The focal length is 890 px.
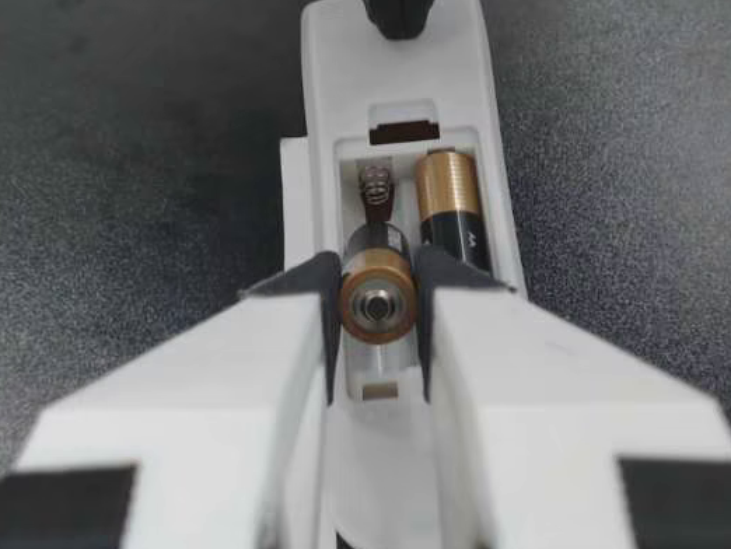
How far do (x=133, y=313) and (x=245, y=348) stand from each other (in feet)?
0.448

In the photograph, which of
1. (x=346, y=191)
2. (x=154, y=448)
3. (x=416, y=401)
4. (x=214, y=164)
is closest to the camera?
(x=154, y=448)

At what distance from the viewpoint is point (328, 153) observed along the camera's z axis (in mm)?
202

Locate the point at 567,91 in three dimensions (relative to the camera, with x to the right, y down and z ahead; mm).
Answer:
(54, -48, 237)

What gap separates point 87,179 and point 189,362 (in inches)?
6.51

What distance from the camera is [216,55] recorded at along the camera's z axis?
0.249m

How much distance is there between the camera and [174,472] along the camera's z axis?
6.2 centimetres

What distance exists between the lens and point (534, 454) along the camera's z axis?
6.3cm

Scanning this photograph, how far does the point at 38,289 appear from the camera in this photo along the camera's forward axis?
0.218 metres

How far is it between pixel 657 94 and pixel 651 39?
1.9 cm

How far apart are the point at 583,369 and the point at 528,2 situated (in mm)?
197

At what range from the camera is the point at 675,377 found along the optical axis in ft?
0.653

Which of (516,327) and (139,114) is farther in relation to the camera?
(139,114)

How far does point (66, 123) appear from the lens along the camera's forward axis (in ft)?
0.791

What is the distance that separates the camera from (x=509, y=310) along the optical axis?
9.6 cm

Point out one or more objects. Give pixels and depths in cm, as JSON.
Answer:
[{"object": "seated battery", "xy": [453, 210], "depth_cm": 19.5}, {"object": "spring", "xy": [373, 185], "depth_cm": 20.4}]

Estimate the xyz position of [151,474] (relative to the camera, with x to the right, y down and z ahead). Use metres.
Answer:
(-0.015, 0.014, 0.062)

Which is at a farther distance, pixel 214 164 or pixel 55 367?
pixel 214 164
